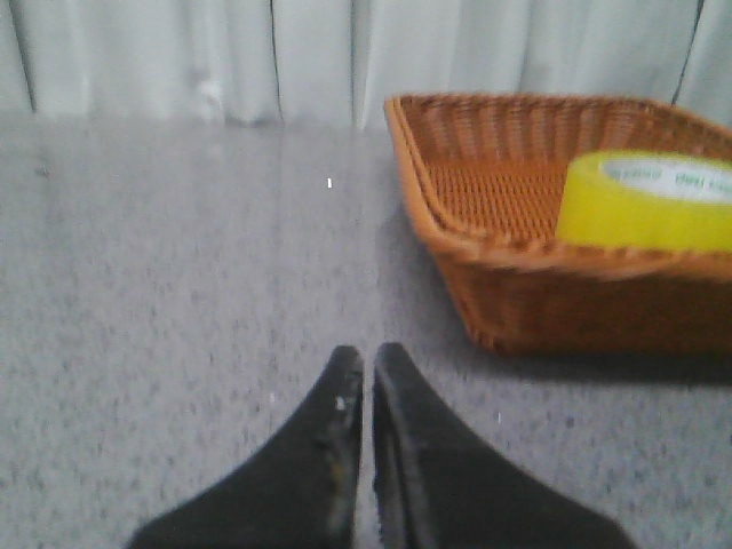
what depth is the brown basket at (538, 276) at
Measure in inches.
The picture puts the brown basket at (538, 276) at a depth of 8.1 inches.
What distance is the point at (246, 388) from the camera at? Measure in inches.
The z-distance from the camera to the point at (246, 388) is 9.0 inches.
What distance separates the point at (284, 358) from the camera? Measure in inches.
The point at (284, 358) lies at roughly 9.7 inches from the camera.
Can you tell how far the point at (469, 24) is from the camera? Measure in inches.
The picture puts the point at (469, 24) at a depth of 23.0 inches.
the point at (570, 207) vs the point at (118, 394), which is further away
Of the point at (570, 207) and the point at (118, 394), the one farther from the camera is the point at (570, 207).
